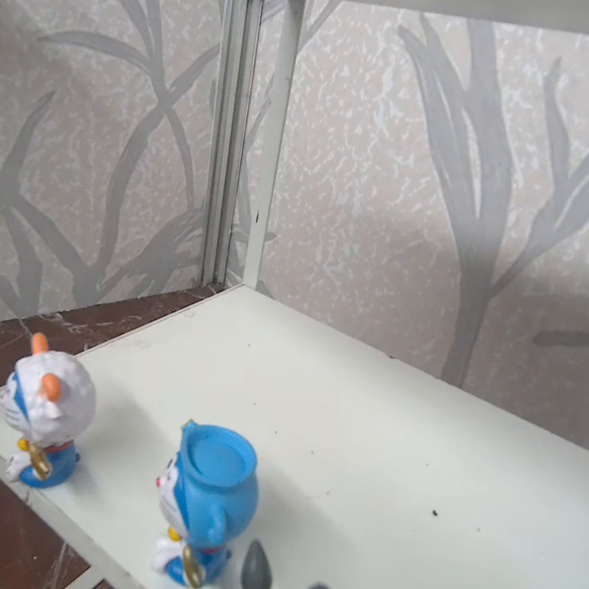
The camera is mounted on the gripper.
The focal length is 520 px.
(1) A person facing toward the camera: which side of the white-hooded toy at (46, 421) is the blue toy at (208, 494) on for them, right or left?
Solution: left
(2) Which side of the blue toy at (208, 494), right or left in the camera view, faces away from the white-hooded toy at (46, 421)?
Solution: right
